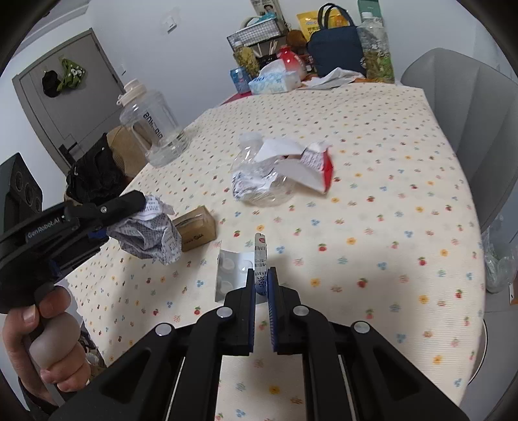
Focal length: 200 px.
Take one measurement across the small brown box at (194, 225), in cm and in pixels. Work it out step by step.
Real size ~ 3.9 cm
Opposite edges: (188, 212), (203, 244)
Size in pixels = sqrt((203 - 188)**2 + (244 - 212)**2) = 35 px
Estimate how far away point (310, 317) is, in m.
0.072
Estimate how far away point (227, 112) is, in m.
0.527
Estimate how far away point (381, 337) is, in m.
0.055
